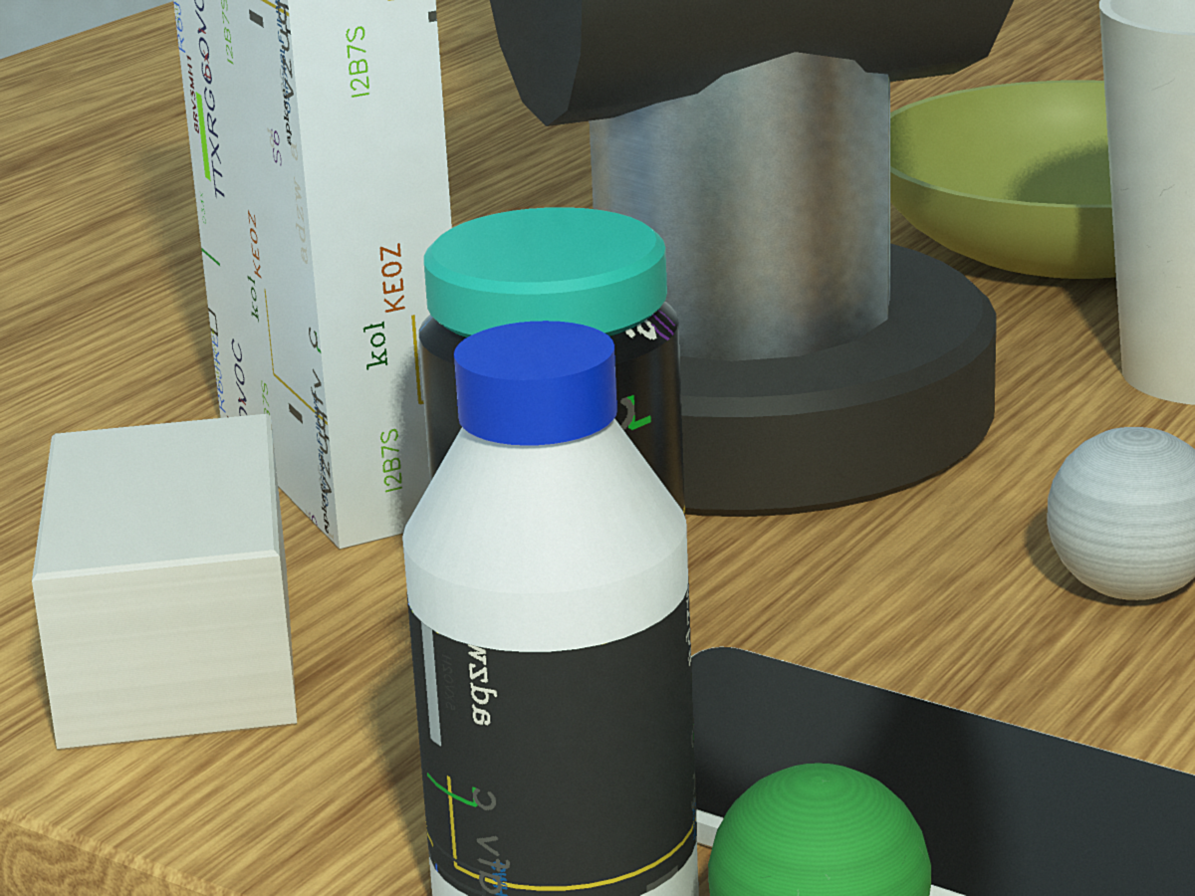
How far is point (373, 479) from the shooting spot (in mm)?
680

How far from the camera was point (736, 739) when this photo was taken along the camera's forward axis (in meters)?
0.568

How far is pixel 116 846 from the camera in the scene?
0.554 m

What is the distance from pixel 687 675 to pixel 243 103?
24.6 cm

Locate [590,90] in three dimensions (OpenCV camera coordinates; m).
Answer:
(-0.002, -0.092, 0.659)

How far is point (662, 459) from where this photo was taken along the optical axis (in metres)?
0.586

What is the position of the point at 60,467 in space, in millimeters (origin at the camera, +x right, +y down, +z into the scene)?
(-132, 5, 628)

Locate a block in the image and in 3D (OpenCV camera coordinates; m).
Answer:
(163, 583), at (-0.098, 0.031, 0.579)

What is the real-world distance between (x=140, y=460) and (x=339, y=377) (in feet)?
0.200

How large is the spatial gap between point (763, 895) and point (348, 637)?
0.625ft

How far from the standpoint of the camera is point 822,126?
68.0cm

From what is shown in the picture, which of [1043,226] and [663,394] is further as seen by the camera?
[1043,226]

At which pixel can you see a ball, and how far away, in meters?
(1126,513), 0.613 meters

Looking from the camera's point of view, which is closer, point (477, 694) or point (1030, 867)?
point (477, 694)

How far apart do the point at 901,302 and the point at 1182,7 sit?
0.406ft

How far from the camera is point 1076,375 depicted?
772 mm

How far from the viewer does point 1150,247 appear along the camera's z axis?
733mm

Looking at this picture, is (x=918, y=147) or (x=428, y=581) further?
(x=918, y=147)

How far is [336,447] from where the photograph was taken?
2.204ft
